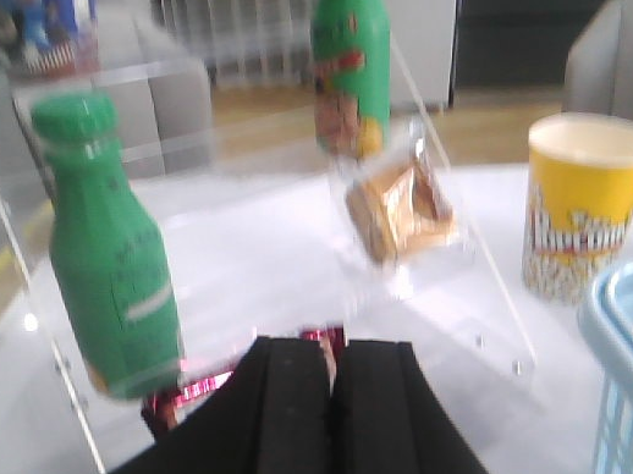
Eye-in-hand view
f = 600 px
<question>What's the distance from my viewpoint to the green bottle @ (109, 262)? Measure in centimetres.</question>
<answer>I'd estimate 34.7 centimetres.</answer>
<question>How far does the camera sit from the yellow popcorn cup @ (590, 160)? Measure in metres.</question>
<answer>0.543 metres, roughly.</answer>
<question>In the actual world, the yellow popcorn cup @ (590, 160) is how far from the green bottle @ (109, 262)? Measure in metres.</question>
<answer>0.419 metres or so.</answer>
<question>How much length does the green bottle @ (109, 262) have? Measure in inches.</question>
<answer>Around 7.5 inches, longest side.</answer>
